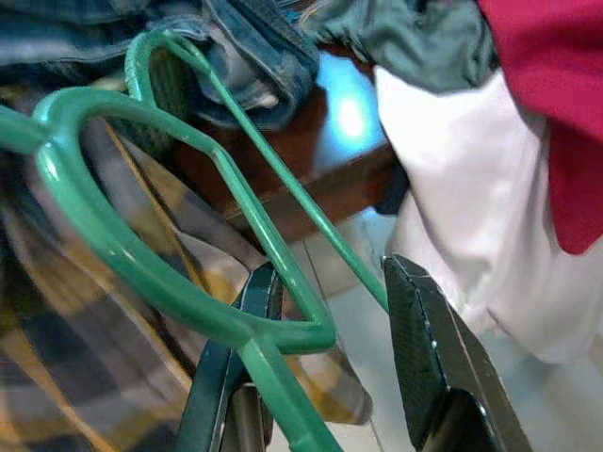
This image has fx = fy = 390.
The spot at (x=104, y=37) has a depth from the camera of 9.9 in.
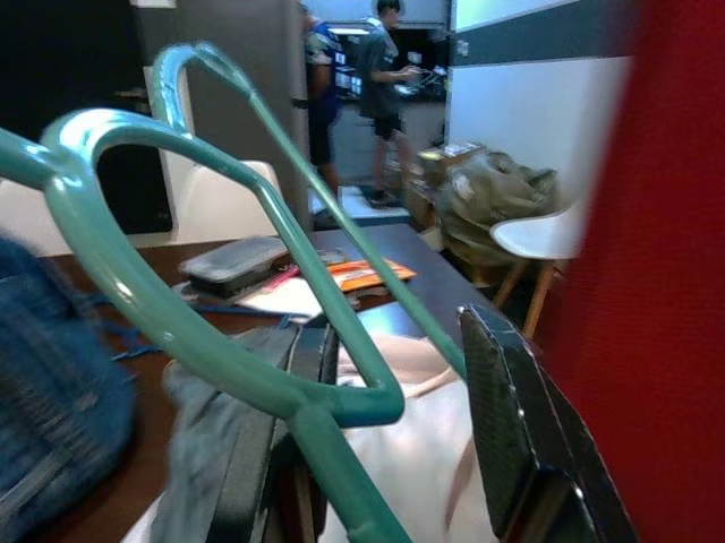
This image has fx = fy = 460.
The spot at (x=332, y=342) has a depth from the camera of 3.6 in.
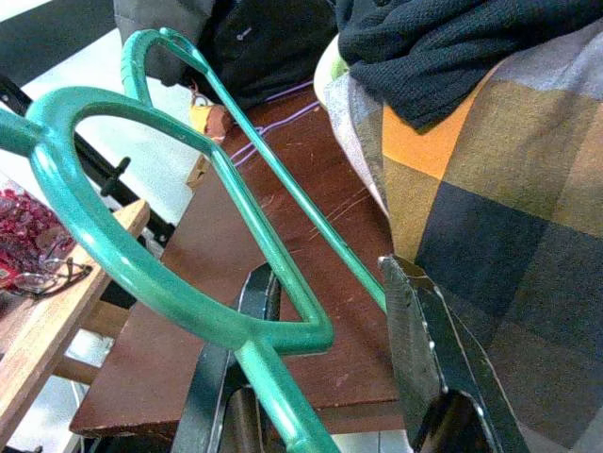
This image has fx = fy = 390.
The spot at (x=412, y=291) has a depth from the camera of 3.4 in.
